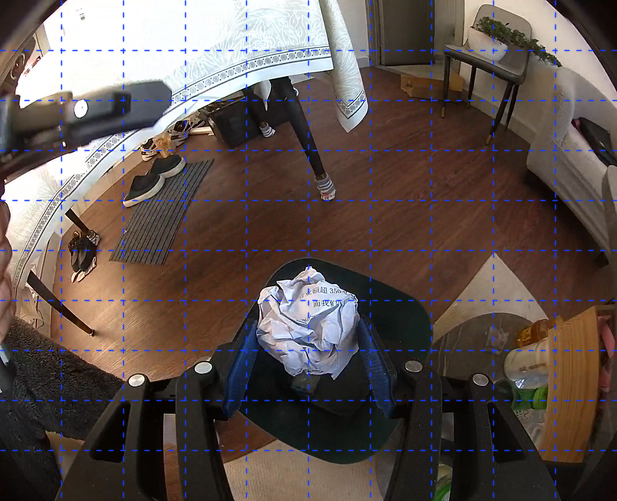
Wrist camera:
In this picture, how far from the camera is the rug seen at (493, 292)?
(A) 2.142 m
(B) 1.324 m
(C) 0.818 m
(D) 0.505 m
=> (D)
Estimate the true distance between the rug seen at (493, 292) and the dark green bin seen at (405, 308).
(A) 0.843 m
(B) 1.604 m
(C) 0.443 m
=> (C)
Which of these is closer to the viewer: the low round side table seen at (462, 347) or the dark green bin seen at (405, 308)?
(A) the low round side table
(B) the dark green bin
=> (B)
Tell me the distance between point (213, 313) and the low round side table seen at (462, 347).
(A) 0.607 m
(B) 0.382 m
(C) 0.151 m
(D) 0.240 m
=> (A)
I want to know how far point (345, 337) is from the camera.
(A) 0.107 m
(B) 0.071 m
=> (A)
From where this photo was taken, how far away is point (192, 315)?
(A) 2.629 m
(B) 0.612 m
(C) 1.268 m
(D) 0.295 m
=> (B)
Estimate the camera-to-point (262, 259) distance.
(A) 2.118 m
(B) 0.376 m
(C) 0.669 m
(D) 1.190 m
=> (C)
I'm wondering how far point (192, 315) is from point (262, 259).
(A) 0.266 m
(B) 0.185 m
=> (A)
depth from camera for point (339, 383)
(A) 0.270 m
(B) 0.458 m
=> (B)
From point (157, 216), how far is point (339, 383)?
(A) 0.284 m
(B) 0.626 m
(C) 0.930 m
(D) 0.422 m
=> (C)
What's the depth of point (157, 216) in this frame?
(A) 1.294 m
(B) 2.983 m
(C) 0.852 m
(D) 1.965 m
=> (C)
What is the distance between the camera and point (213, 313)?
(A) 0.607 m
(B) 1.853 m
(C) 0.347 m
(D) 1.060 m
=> (A)
